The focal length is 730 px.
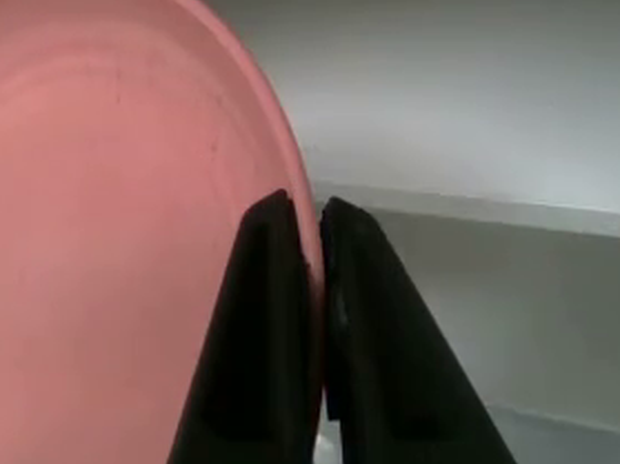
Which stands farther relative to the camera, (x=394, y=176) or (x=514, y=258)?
(x=514, y=258)

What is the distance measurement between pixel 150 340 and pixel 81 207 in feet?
0.113

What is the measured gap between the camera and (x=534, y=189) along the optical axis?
202 mm

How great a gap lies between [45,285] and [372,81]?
0.394 ft

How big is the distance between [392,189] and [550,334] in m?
0.275

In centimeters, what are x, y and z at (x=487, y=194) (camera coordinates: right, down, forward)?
(4.9, -1.0, 20.5)

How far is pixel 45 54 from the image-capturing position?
15.9 centimetres

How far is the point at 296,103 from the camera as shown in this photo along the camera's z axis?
0.762 ft

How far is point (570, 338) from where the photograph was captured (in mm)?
447

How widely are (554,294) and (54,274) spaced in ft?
1.203

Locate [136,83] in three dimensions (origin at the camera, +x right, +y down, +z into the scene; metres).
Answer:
(-0.036, -0.031, 0.148)

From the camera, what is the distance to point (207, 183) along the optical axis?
0.138 m

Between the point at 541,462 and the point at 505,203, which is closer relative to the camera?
the point at 505,203

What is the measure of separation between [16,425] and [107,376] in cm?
2.7

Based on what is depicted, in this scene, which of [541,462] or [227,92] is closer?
[227,92]

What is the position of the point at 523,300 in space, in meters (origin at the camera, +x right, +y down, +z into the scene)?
(0.132, 0.044, 0.461)

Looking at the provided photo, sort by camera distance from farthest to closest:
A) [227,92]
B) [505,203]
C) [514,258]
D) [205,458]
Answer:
[514,258]
[505,203]
[227,92]
[205,458]

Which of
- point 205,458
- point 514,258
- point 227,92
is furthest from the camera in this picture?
point 514,258

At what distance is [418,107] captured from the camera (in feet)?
0.722

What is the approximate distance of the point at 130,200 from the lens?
0.487 ft

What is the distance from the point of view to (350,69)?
0.757ft

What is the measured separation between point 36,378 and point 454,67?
147 mm

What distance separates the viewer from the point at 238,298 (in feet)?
0.315
